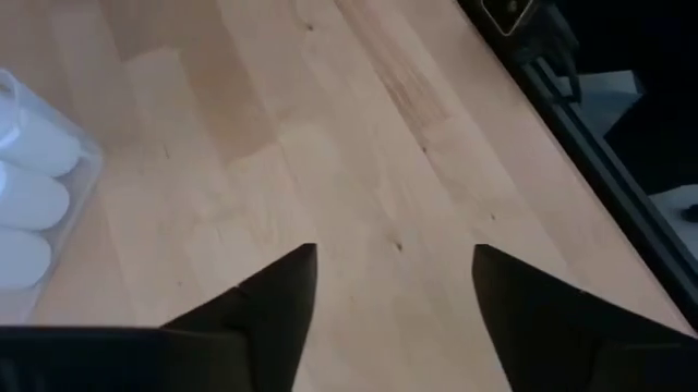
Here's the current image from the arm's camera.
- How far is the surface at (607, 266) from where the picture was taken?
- It's roughly 234 mm from the lens.
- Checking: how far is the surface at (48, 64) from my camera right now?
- 302 mm or so.
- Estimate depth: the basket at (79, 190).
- 267 mm or so.
